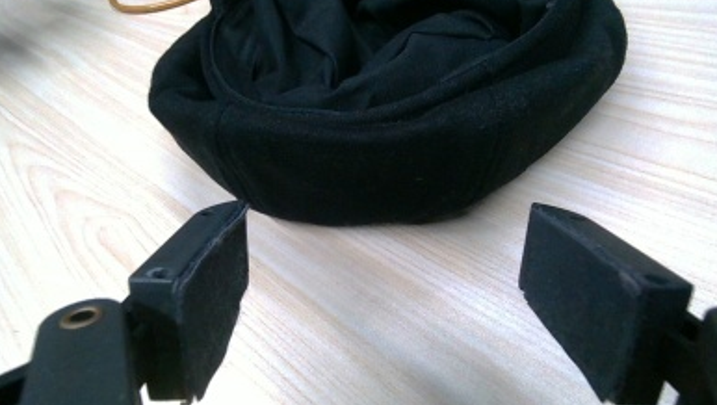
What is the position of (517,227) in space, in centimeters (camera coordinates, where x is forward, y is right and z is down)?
(15.9, 6.2, 1.0)

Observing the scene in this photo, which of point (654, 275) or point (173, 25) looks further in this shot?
point (173, 25)

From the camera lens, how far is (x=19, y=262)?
200mm

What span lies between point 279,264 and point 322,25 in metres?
0.113

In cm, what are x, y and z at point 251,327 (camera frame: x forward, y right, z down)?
(15.5, -4.1, 4.8)

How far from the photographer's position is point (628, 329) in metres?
0.067

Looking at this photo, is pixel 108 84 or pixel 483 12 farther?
pixel 108 84

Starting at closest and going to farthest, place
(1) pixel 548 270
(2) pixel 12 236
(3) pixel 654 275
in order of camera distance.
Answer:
(3) pixel 654 275 < (1) pixel 548 270 < (2) pixel 12 236

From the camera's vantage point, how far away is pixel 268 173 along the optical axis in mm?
154

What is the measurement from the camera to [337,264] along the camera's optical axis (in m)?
0.164

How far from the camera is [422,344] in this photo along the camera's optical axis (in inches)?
5.51

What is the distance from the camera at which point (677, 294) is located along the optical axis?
0.064m

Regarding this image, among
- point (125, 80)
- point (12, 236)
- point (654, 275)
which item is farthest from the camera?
point (125, 80)

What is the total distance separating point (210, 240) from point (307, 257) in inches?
3.69

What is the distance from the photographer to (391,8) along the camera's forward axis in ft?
0.644

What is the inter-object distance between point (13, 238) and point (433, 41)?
23.8 centimetres

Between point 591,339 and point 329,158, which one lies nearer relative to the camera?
point 591,339

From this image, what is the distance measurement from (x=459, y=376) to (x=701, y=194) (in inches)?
4.48

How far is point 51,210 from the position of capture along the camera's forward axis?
0.218m

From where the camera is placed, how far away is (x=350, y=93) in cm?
15.6

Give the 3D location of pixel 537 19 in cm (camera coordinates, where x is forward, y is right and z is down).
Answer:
(16.3, 7.2, -7.4)

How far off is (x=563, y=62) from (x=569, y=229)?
0.091 meters

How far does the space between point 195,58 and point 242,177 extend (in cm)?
7.3
